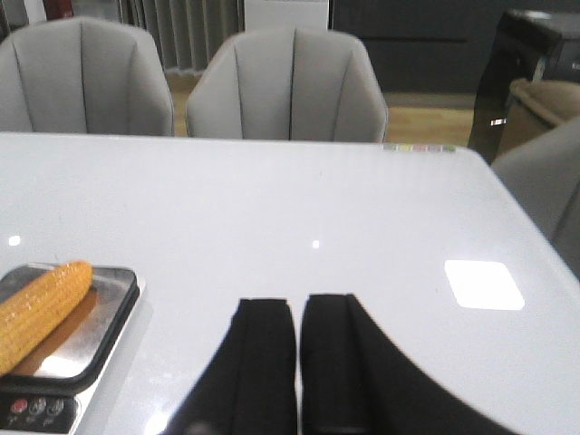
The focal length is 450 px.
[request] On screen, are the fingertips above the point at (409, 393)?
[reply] yes
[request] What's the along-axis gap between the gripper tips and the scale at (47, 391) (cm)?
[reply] 19.1 centimetres
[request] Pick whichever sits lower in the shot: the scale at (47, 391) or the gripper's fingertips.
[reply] the scale at (47, 391)
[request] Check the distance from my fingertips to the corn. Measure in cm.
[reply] 34.1 centimetres
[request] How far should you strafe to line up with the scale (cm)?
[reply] 20.0 centimetres left
